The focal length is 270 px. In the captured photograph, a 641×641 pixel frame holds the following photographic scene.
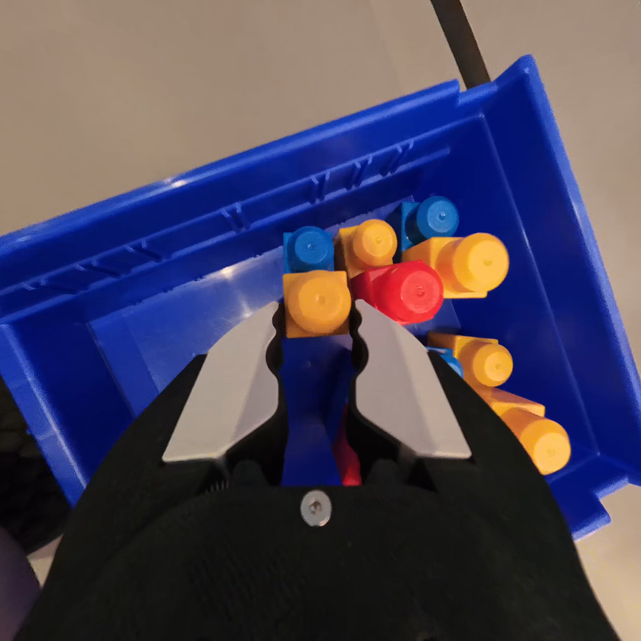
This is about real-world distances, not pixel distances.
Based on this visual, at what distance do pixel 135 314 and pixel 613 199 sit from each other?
1.330 feet

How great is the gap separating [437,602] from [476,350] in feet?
0.498

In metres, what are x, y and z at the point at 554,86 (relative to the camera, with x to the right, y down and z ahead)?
(0.196, -0.195, 0.225)

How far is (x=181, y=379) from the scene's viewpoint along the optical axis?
0.275 feet

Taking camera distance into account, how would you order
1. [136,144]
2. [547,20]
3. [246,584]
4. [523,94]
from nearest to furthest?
[246,584] → [523,94] → [136,144] → [547,20]

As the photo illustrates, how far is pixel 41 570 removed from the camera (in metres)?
0.196

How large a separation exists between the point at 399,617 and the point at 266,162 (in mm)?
130

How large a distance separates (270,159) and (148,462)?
108mm

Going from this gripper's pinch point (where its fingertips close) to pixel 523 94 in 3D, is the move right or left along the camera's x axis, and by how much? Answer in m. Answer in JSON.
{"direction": "right", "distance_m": 0.091}

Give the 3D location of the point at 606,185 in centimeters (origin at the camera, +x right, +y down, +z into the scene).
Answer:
(24.9, -11.8, 23.4)

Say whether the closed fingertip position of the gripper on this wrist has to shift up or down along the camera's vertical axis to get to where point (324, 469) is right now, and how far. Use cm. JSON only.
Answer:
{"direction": "down", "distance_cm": 12.5}

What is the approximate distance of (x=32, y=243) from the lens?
99 mm

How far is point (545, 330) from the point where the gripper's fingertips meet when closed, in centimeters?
13.1

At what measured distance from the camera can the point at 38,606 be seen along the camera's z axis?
4.2 cm

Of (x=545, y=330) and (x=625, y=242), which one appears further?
(x=625, y=242)

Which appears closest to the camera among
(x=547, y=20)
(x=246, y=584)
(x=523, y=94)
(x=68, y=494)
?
(x=246, y=584)

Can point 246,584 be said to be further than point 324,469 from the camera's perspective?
No

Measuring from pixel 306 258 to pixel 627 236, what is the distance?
0.299m

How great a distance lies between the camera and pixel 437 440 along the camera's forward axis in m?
0.066

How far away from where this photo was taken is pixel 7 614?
16.9 centimetres

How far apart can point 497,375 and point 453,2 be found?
29.0cm

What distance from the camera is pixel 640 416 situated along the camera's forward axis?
0.127 m

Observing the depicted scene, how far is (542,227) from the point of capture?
0.440 feet

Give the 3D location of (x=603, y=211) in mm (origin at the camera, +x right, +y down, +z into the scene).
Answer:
(247, -95, 235)

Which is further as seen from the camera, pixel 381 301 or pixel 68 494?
pixel 68 494

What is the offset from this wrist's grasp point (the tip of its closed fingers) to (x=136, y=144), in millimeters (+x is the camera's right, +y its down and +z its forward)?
(-131, -120, 47)

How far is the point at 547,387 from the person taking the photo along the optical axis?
0.549 feet
